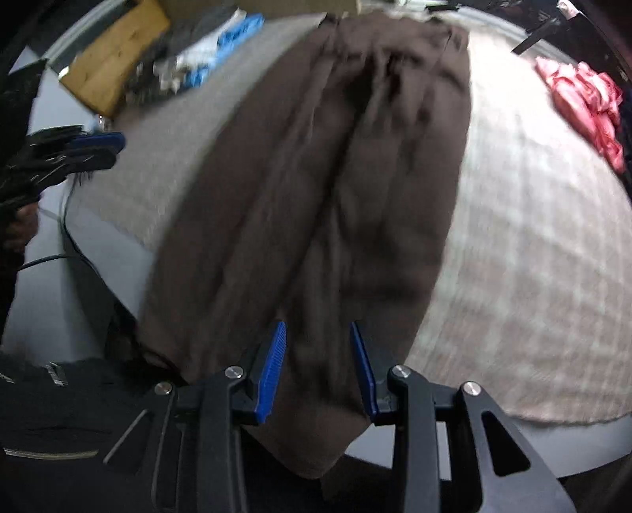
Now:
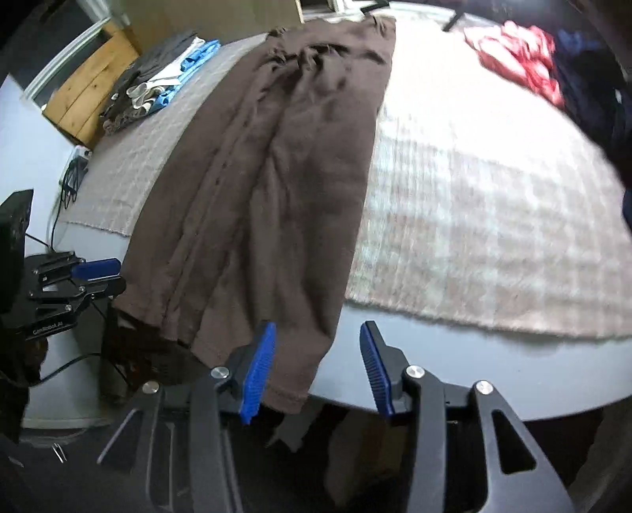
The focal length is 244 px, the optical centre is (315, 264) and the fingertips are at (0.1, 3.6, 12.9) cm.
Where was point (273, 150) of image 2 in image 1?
[337, 189]
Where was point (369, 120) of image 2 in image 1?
[452, 178]
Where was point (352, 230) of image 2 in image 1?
[416, 320]
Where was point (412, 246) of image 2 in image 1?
[466, 337]
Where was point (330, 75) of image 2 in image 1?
[408, 99]
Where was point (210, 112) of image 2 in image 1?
[256, 111]
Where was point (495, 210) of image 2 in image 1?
[547, 304]
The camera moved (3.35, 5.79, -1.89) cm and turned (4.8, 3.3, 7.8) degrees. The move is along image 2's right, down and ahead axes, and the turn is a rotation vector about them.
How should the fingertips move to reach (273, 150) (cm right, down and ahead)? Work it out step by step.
Same point in image 1: (337, 189)
Lens distortion: too large to triangulate
Estimated depth ≈ 18.6 cm
Right of the camera ≈ -3.5 cm
Down from the camera ≈ -9.5 cm
From the fingertips = (right, down, depth) − fingertips = (-3.5, -9.5, 18.6) − (0.1, 3.6, 12.9) = (-3.6, -13.1, 5.7) cm
Would the fingertips close on that exact spot? no
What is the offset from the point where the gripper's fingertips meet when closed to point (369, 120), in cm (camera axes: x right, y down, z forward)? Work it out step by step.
Same point in image 1: (452, 178)
Lens distortion: too large to triangulate
Estimated depth ≈ 17.6 cm
Right of the camera ≈ 4.6 cm
Down from the camera ≈ -12.1 cm
From the fingertips = (right, down, depth) − fingertips = (4.6, -12.1, 17.6) − (0.1, 3.6, 12.9) = (4.5, -15.7, 4.7) cm
Would the fingertips close on that exact spot? no
